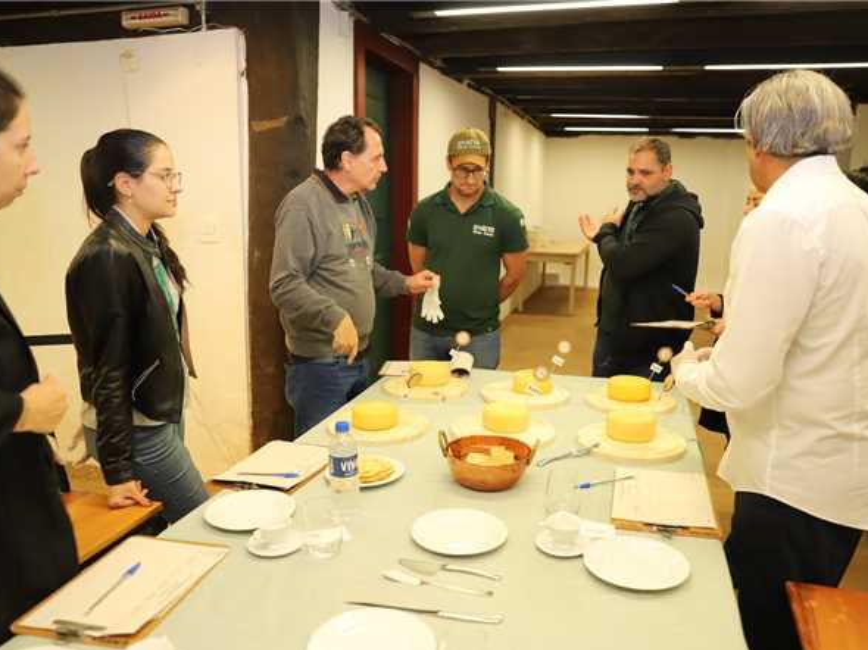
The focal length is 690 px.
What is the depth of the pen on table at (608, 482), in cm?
152.5
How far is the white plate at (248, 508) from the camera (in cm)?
136.8
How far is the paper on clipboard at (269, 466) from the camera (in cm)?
160.3
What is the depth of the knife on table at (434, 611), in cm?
105.7
